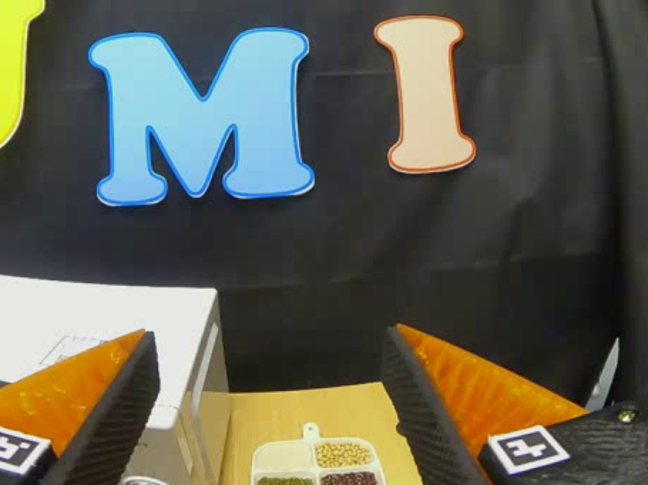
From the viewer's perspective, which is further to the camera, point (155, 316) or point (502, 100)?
point (502, 100)

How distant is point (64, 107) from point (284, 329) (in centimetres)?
55.9

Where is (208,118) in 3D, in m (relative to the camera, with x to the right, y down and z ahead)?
(-0.178, -0.214, 0.661)

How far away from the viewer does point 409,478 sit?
51.8 cm

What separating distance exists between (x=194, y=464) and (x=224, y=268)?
42.5 cm

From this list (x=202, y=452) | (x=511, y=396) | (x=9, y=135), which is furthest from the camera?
(x=9, y=135)

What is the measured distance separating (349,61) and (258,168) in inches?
9.72

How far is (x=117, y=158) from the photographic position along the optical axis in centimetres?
64.8

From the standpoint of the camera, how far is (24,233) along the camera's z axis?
64.9 cm

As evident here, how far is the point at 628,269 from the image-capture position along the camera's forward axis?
63.8cm

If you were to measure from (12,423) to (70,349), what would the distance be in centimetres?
35.2

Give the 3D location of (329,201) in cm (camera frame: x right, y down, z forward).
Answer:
(1.0, -7.5, 73.7)

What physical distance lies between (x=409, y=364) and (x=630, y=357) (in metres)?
0.726

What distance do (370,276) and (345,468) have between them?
0.375 metres

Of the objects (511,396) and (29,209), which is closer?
(511,396)

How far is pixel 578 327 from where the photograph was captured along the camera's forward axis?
83.5cm

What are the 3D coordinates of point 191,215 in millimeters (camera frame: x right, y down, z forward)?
(-210, -45, 701)

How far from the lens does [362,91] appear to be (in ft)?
2.281

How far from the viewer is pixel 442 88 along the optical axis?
0.715 m

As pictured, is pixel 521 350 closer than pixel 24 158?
No

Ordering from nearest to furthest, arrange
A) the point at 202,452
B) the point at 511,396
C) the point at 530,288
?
the point at 511,396 → the point at 202,452 → the point at 530,288

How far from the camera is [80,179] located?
0.645 meters

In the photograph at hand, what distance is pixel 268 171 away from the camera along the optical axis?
2.310 ft
